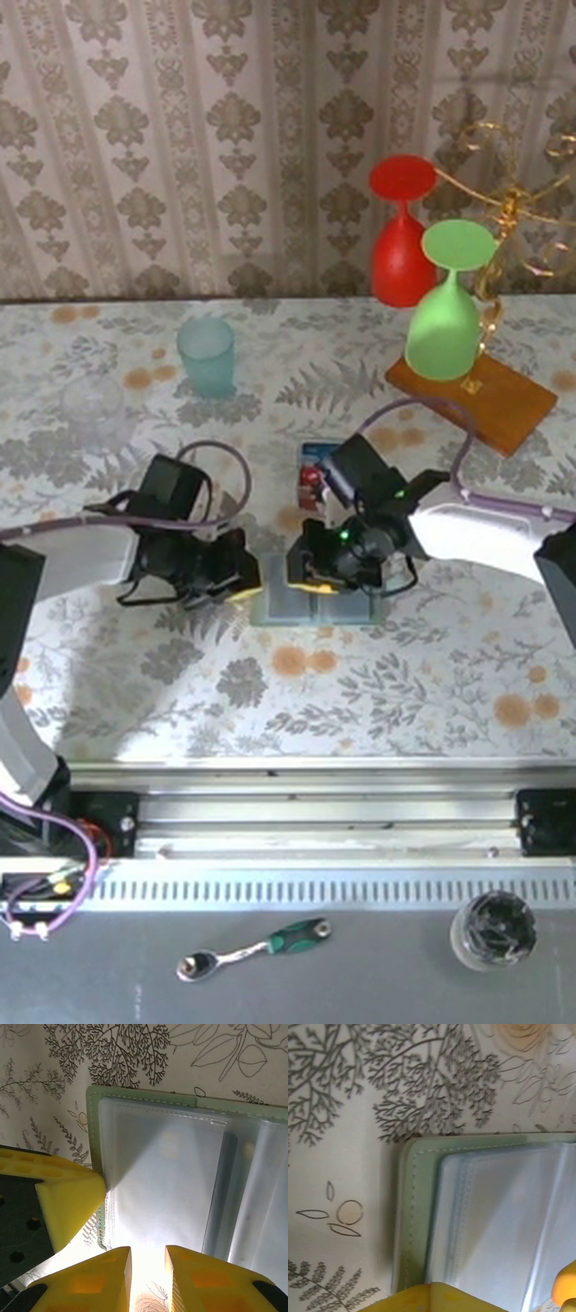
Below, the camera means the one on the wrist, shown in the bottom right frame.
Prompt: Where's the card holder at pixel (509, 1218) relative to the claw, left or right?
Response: right

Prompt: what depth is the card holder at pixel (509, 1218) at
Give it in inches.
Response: 4.6

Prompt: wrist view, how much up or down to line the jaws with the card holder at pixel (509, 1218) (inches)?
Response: up 0.5

